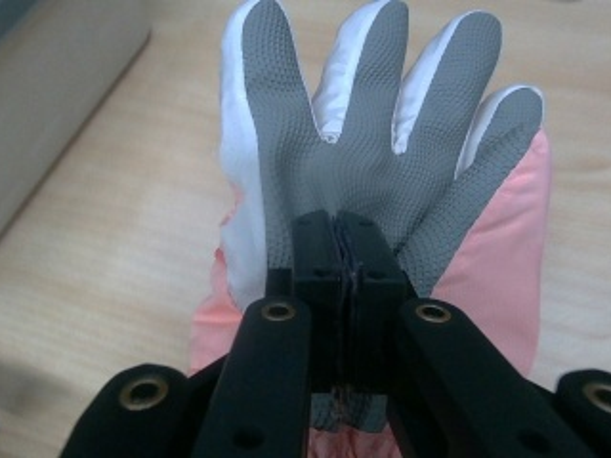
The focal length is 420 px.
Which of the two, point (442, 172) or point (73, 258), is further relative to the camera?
point (73, 258)

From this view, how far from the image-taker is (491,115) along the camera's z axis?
0.149 metres

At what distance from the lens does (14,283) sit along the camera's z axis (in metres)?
0.206

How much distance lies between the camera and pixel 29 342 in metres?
0.191

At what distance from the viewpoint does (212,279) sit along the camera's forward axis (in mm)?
197

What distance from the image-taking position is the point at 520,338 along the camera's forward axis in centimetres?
16.6

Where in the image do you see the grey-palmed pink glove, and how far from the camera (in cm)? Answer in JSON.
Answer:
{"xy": [382, 144], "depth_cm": 14.3}

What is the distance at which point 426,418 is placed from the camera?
0.218 feet

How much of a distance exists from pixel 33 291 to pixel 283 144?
0.162m

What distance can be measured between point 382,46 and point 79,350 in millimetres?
184

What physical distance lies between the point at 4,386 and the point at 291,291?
0.579 ft

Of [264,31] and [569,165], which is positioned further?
[569,165]

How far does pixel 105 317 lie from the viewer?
195 millimetres

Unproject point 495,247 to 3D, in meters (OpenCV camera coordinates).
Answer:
(0.068, 0.007, 0.152)

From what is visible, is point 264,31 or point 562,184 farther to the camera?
point 562,184

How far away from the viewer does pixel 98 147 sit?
0.248 metres

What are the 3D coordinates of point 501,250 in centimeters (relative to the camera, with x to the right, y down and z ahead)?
(7.1, 0.8, 15.4)

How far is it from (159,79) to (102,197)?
96 mm
